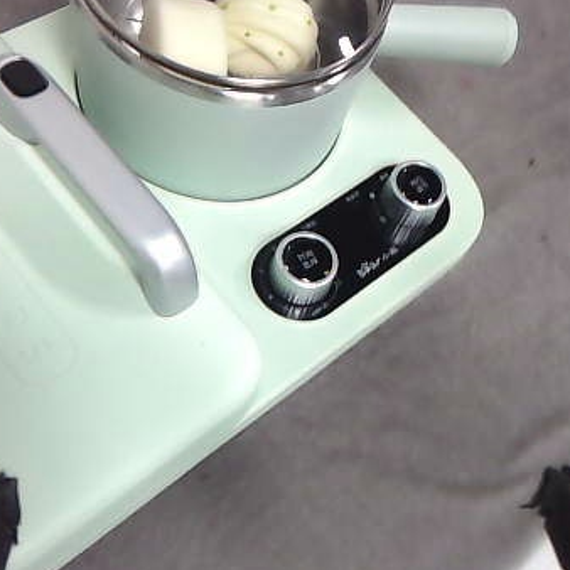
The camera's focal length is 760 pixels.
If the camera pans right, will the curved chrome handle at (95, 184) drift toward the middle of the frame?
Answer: No
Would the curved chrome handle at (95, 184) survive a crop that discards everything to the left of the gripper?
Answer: No
